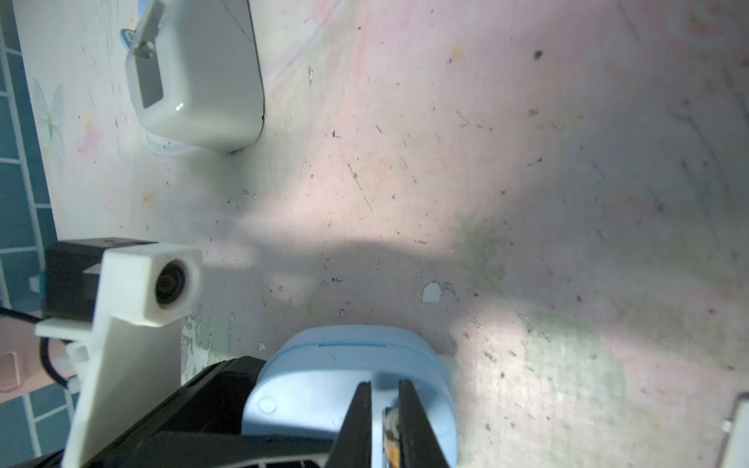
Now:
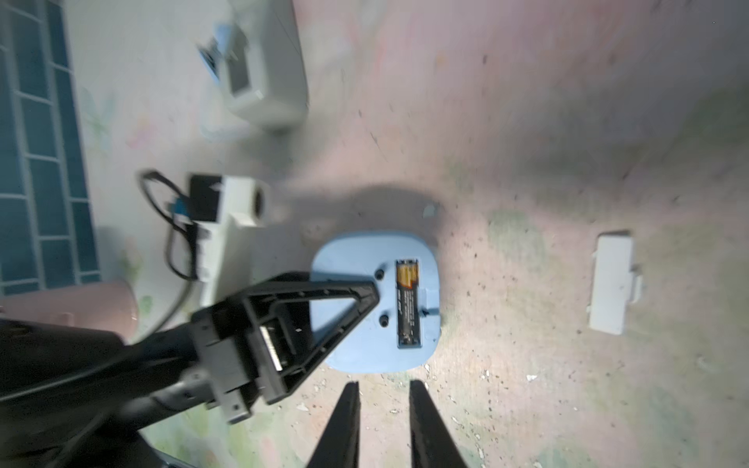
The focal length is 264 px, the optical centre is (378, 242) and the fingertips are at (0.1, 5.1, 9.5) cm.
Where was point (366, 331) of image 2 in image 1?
out of view
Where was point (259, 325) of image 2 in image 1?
out of view
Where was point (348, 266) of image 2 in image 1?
[301, 413]
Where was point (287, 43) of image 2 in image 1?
[227, 22]
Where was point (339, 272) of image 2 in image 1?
[287, 424]
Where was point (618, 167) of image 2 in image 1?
out of view
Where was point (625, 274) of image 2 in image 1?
out of view
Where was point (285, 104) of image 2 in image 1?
[224, 117]
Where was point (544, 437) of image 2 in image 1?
out of view
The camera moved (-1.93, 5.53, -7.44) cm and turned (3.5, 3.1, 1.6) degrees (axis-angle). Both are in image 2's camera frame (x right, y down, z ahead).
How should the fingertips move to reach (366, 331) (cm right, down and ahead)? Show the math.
Match in image 1: out of view, so can't triangulate
Depth ~ 18.0 cm
Right of the camera ~ -0.8 cm
Down from the camera ~ 5.7 cm
From the fingertips = (right, down, depth) - fingertips = (-0.8, 5.7, 18.0) - (0.1, 5.1, 9.5) = (-0.9, 0.6, 8.5) cm
Between the fingers? no
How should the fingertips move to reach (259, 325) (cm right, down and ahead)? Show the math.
Match in image 1: out of view, so can't triangulate
Depth ~ 15.3 cm
Right of the camera ~ -6.9 cm
Down from the camera ~ 4.5 cm
From the fingertips = (right, down, depth) - fingertips = (-6.9, 4.5, 15.3) - (0.1, 5.1, 9.5) = (-7.0, -0.6, 5.8) cm
Between the fingers? no
